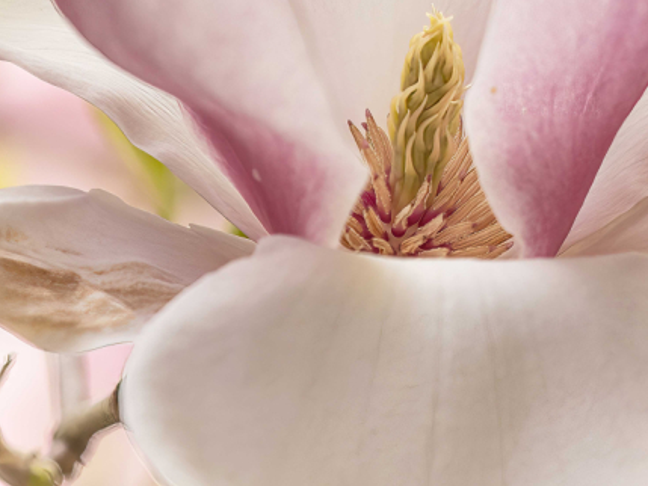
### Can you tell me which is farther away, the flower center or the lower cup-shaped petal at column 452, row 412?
flower center

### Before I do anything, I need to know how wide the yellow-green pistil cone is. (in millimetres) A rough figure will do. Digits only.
8

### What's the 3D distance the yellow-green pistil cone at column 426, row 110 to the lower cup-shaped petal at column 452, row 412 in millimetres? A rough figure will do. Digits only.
52

